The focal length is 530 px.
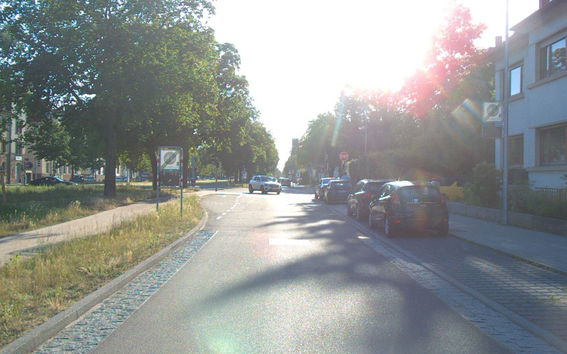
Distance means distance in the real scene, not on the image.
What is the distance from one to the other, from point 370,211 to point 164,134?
20.1 metres

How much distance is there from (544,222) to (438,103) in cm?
2022

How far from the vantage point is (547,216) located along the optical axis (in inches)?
580

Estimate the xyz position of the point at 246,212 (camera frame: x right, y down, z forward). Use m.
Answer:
(-1.60, 1.48, 22.99)

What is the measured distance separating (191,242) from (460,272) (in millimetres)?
6434

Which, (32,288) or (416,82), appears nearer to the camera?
(32,288)

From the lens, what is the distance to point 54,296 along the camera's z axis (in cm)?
668

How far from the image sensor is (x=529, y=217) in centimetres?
1518

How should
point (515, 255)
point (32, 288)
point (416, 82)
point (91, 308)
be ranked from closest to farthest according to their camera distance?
point (91, 308), point (32, 288), point (515, 255), point (416, 82)

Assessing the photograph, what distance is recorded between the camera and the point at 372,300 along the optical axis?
682 centimetres

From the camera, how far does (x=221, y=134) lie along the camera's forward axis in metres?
45.5

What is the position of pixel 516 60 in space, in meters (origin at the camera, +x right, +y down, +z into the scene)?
(10.11, -4.82, 22.60)

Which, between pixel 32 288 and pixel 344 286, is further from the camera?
pixel 344 286

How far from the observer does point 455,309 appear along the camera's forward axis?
21.1 ft

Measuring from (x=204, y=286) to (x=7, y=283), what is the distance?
2.57 metres

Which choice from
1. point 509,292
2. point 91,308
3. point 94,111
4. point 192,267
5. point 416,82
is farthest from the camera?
point 416,82

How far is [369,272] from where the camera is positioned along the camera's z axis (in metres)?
8.90

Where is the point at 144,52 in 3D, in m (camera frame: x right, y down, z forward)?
(-5.69, -4.88, 21.89)

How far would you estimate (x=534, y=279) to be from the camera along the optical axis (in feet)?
27.0

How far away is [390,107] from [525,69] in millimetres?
24417

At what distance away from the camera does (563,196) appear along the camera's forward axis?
14.5 meters

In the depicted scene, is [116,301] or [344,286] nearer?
[116,301]

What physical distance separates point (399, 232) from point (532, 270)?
18.3 ft
